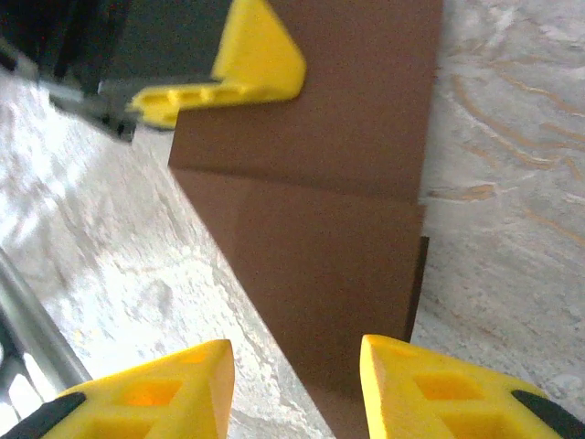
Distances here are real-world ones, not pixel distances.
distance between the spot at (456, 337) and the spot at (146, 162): 22.0 centimeters.
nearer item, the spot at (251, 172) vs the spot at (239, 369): The spot at (251, 172).
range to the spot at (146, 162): 25.2 centimeters.
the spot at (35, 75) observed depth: 11.9 centimeters.
